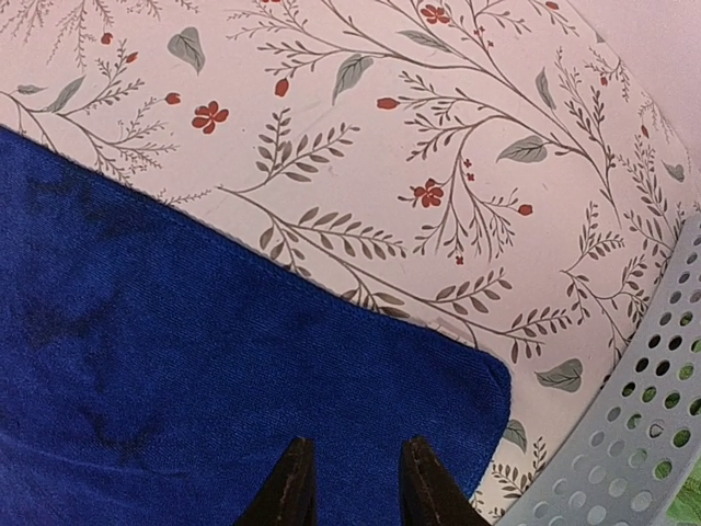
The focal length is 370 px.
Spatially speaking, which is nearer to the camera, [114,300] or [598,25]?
[114,300]

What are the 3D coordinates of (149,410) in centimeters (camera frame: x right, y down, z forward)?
(-9.2, 6.8, 14.4)

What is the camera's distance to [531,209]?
16.9cm

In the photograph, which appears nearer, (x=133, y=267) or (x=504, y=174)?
(x=133, y=267)

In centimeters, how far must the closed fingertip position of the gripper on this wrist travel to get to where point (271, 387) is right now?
6.8

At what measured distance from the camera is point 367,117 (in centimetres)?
16.4

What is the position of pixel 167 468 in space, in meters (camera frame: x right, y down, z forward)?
(-0.087, 0.097, 0.142)

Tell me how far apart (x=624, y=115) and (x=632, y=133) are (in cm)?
1.2

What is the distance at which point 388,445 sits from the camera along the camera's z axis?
0.154 m

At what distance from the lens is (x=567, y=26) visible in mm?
183

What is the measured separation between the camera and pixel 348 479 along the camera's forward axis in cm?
15.1

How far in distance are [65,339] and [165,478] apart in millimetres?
83

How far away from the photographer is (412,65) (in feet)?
0.552

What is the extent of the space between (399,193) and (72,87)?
0.613 feet

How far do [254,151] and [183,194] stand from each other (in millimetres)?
37

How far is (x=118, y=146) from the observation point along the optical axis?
15.1cm

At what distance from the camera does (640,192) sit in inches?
7.04

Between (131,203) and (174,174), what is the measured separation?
2.4 cm

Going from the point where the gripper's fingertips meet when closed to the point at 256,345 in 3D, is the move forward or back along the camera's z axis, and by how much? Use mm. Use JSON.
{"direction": "forward", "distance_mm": 58}

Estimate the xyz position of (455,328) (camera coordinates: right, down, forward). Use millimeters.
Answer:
(46, 30, 162)

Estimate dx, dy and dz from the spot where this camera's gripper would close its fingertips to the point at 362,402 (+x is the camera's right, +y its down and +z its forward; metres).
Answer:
(0.003, 0.009, 0.061)

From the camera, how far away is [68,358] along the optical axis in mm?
140

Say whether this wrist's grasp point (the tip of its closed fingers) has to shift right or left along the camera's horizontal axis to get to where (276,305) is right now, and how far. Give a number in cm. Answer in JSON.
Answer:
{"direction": "left", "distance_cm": 3.3}

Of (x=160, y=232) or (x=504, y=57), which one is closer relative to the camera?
(x=160, y=232)

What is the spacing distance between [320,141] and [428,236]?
0.064m
